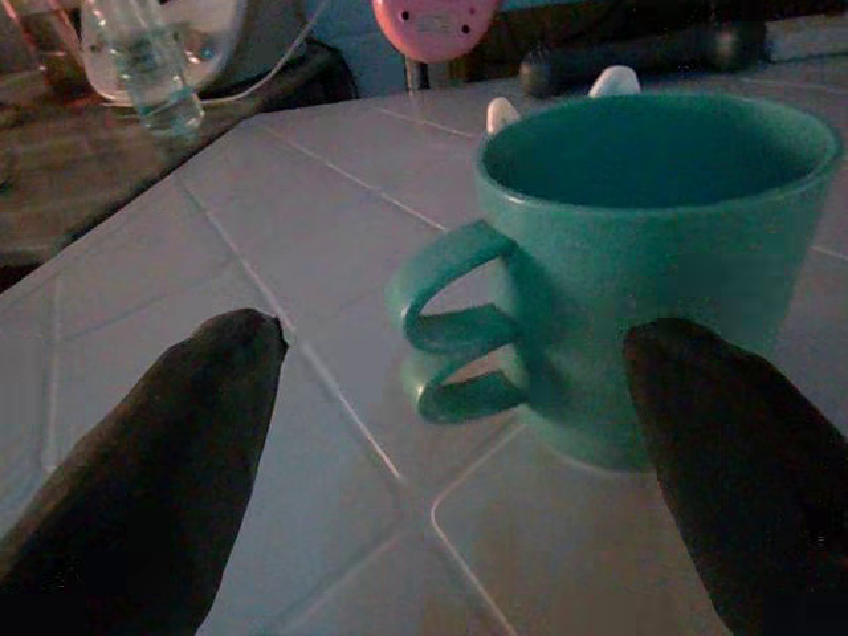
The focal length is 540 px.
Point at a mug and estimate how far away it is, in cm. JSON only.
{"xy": [636, 251], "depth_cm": 10.4}
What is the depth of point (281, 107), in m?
0.71
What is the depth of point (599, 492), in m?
0.15
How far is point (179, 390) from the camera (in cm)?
6.9
